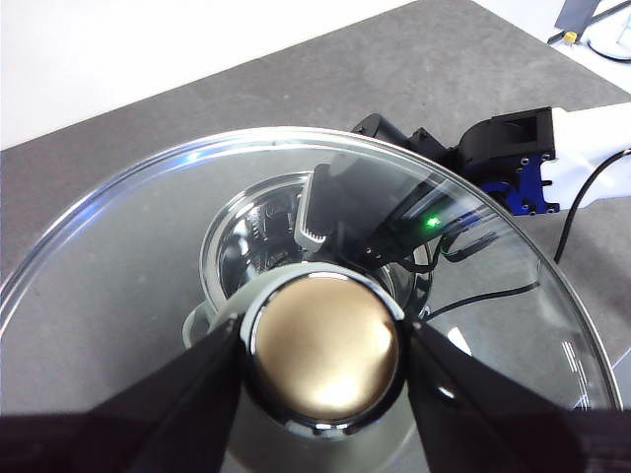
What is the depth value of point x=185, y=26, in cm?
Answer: 72.6 centimetres.
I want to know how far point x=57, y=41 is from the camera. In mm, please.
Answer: 623 millimetres.
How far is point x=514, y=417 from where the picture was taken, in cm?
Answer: 6.9 centimetres.
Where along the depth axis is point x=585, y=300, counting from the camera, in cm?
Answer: 60.7 centimetres.
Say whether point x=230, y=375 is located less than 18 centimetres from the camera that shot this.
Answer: Yes.
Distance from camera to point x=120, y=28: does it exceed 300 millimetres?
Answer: Yes.
